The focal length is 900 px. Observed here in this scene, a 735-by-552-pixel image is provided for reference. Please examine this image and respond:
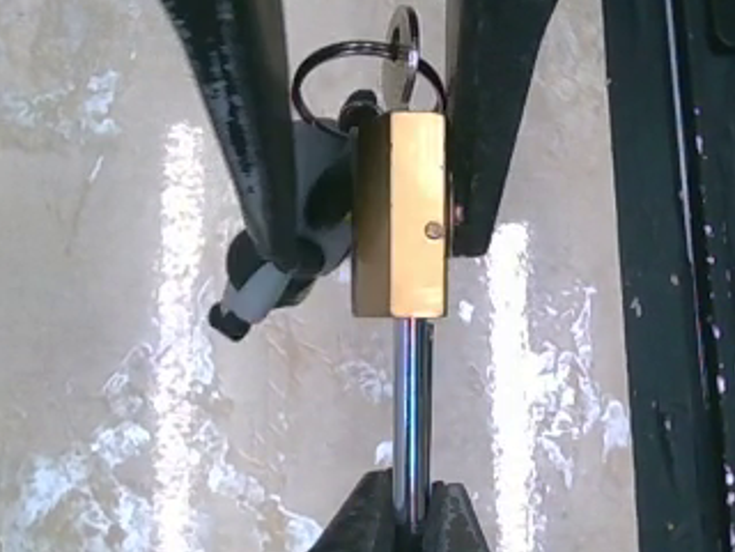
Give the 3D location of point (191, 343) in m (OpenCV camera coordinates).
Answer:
(-0.071, 0.028, 0.374)

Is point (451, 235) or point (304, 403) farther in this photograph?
point (304, 403)

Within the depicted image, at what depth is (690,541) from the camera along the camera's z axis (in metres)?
0.37

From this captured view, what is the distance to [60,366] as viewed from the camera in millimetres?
369

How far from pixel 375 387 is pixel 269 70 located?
0.27 metres

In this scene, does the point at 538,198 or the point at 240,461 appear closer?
the point at 240,461

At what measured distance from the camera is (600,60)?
0.42 metres

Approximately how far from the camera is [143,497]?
0.36m

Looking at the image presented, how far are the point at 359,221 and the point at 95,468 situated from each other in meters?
0.27

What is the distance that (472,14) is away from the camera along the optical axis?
0.347 ft

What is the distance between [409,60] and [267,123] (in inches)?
0.94

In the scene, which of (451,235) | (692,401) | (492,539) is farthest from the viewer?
(692,401)

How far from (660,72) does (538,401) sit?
17.2 cm

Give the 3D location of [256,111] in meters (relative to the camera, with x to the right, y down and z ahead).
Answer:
(-0.014, -0.020, 0.117)

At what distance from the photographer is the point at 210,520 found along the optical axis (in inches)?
14.00

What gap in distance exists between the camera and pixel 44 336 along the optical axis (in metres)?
0.37

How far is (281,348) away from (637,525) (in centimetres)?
16.9

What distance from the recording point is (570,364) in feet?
1.25

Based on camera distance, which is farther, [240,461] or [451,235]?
[240,461]

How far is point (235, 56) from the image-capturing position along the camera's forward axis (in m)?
0.11

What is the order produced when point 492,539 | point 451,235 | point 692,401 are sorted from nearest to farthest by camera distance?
point 451,235 < point 492,539 < point 692,401

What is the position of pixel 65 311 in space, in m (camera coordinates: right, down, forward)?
(-0.120, 0.015, 0.375)

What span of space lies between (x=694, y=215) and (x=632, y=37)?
0.302ft
